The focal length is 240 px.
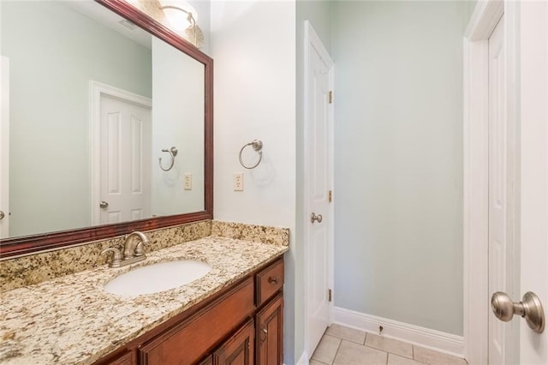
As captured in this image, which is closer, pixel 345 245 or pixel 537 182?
pixel 537 182

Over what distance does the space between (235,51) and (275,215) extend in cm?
105

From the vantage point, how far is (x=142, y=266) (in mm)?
1041

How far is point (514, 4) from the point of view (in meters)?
0.70

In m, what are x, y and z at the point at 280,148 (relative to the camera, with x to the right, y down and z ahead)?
(0.04, -0.19, 1.37)

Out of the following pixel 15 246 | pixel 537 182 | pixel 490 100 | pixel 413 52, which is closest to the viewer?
pixel 537 182

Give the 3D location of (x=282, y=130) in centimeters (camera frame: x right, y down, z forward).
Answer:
(5, -29, 136)

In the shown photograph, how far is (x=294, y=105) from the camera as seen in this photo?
1.33m

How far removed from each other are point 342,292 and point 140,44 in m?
2.14

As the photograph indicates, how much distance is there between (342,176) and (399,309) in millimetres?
1073

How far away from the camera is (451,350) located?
1643 millimetres

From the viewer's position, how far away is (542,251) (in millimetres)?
477

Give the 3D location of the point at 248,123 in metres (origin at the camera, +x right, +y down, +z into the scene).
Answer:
(-0.15, -0.35, 1.47)

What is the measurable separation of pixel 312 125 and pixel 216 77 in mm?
702

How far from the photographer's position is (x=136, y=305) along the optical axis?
0.69 metres

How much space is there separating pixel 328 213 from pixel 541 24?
1.55m

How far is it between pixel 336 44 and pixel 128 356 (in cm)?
223

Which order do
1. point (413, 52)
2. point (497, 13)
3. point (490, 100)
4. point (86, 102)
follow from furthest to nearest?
point (413, 52), point (490, 100), point (497, 13), point (86, 102)

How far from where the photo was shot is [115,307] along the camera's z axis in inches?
26.7

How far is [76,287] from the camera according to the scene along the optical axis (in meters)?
0.81

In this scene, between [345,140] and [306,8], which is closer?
[306,8]

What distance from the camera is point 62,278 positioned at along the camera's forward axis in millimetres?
874
